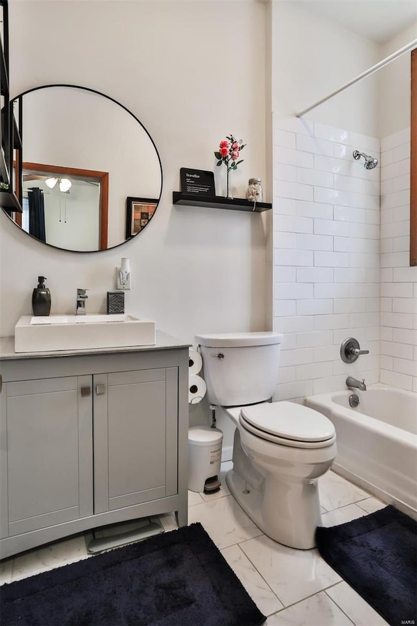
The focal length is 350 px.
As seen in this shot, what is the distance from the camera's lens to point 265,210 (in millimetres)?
2244

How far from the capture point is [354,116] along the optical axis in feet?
8.27

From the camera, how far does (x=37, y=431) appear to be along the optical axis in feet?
4.45

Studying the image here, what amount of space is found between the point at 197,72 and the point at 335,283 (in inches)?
62.8

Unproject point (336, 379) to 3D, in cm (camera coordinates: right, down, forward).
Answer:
(91, 47, 250)

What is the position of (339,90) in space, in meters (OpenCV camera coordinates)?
(0.77, -1.30, 2.06)

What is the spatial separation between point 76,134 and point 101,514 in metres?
1.78

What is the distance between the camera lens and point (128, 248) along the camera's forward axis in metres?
1.94

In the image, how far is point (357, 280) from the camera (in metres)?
2.57

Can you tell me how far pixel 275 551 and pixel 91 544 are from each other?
77 cm

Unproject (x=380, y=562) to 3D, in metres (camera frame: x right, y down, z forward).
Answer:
(0.68, 0.98, 1.39)

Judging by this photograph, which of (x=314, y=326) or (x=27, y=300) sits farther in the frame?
(x=314, y=326)

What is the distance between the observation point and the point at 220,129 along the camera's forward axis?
214 cm

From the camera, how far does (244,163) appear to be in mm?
2221

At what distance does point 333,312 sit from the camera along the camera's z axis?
2.48 meters

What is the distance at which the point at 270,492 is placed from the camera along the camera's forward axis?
157 centimetres

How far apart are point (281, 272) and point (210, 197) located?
66 cm

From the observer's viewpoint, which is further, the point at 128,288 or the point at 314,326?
the point at 314,326

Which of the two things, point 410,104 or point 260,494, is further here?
point 410,104

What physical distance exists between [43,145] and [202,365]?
1388mm

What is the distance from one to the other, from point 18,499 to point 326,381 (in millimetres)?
1922

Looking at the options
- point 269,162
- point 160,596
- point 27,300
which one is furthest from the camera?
point 269,162

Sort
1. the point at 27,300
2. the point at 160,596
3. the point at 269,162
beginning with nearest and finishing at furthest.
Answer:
the point at 160,596 < the point at 27,300 < the point at 269,162
